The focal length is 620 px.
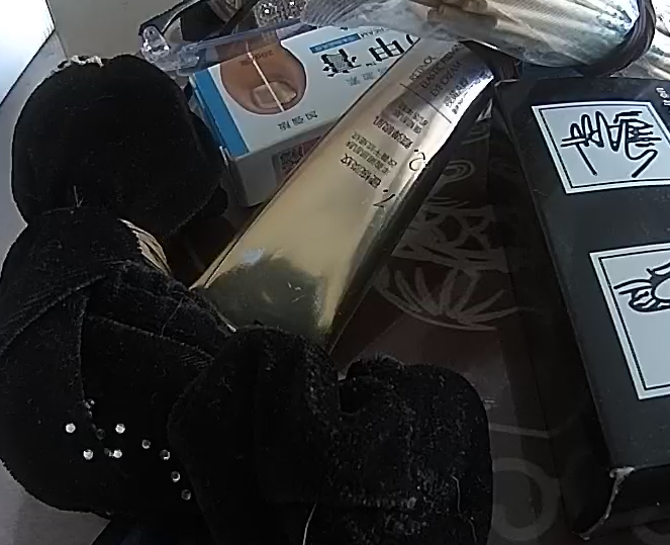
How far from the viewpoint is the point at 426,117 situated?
0.15 metres

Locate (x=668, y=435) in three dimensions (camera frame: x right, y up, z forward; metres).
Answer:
(0.052, -0.025, 0.086)

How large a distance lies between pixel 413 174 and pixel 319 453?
0.08 metres

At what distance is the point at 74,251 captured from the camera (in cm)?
11.9

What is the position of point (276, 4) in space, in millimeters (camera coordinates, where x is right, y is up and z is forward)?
(-22, 89, 195)

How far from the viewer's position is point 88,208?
0.13 m

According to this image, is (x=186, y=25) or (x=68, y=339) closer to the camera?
(x=68, y=339)

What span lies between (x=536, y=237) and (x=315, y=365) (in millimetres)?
58

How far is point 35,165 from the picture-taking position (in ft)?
0.45

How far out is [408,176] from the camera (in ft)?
0.47

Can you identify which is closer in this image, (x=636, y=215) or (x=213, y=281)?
(x=636, y=215)

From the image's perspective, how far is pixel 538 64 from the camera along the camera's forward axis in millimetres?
143

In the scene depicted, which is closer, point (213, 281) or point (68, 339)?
point (68, 339)

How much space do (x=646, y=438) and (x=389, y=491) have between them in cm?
4.2

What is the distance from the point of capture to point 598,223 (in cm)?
11.5

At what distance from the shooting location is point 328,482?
0.08 meters

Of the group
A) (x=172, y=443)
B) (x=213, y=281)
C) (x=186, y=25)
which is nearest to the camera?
(x=172, y=443)

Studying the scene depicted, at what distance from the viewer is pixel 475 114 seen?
0.15m

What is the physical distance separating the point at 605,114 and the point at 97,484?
0.14 metres

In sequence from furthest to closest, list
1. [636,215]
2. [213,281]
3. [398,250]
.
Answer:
[398,250] → [213,281] → [636,215]

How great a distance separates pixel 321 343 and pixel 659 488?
7.6 centimetres

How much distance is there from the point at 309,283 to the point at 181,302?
3.2cm

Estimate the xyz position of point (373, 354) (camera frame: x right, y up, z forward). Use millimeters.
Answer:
(9, -19, 144)
